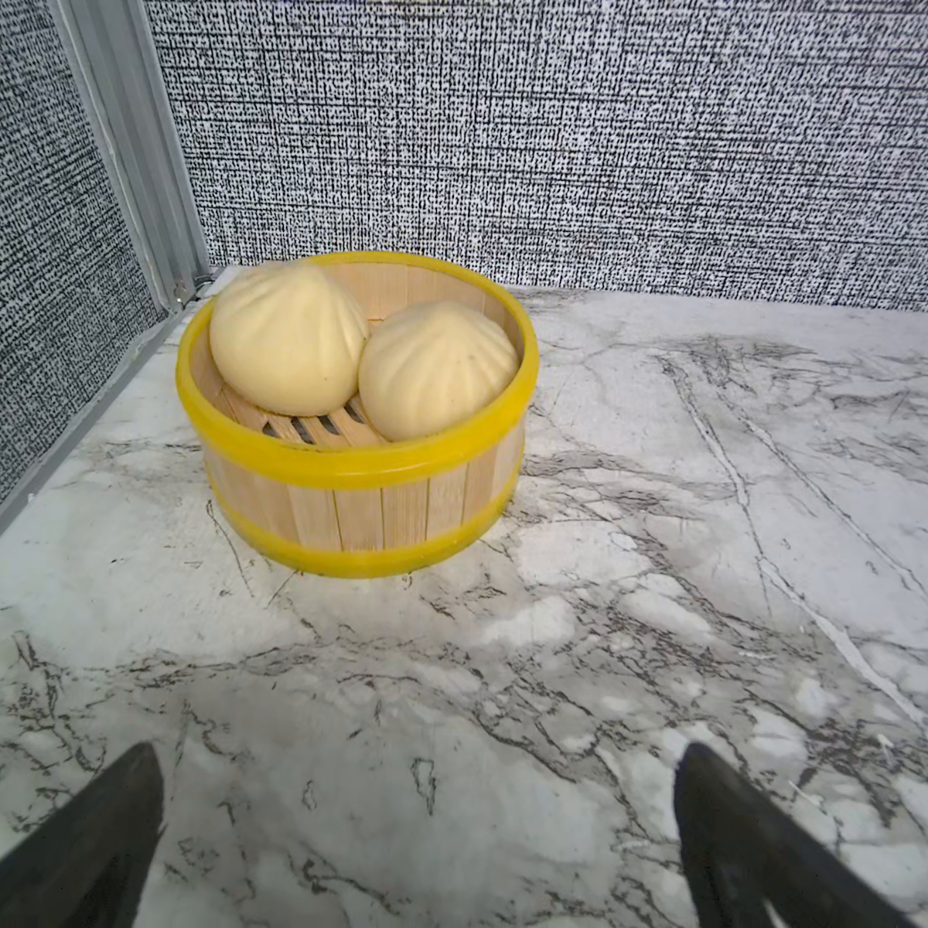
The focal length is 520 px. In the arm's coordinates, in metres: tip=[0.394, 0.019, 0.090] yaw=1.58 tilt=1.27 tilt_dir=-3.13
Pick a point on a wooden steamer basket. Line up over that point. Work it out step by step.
Wooden steamer basket: pixel (356, 507)
Going straight down, the gripper lands at: (410, 886)
Offset right in the picture ≈ -0.020 m
Offset up in the picture ≈ 0.102 m
Picture right, in the arm's axes = (cos(yaw), sin(yaw)) = (cos(1.58), sin(1.58)) = (-0.009, 1.000)
Picture up, in the arm's axes = (-sin(yaw), cos(yaw)) = (-1.000, -0.009)
Move = offset right × picture right + offset up × picture up = -0.020 × (-0.009, 1.000) + 0.102 × (-1.000, -0.009) = (-0.102, -0.021) m
Goal = tip + move = (0.394, 0.019) + (-0.102, -0.021) = (0.292, -0.002) m
Length of the move = √((-0.102)² + (-0.021)²) = 0.104 m
Lined up to begin with (within 0.02 m)? 0.104 ≥ 0.02, so no
